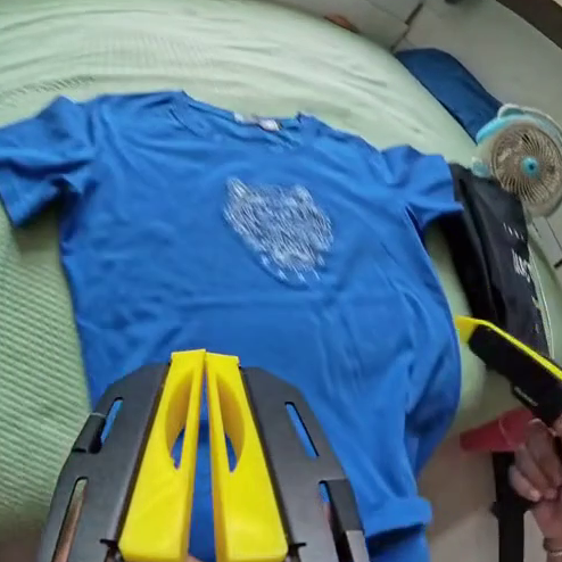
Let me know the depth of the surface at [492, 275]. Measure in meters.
0.45 meters
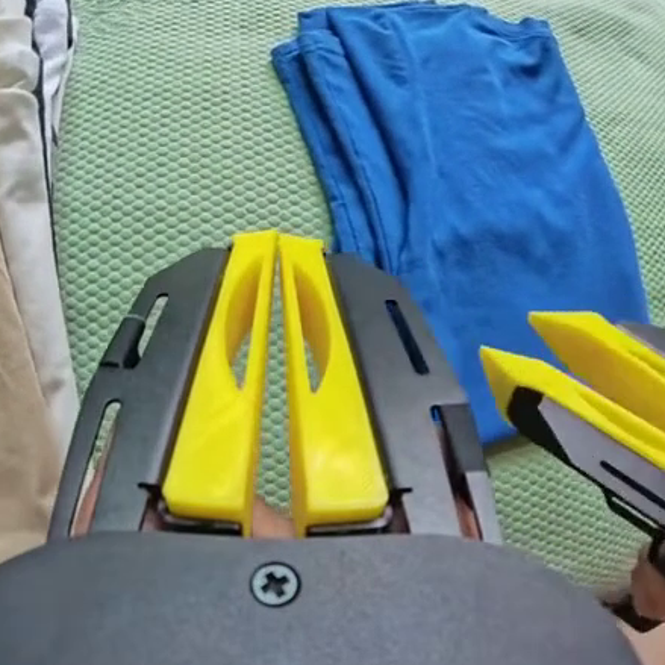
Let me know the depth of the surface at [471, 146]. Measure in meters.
0.33 meters
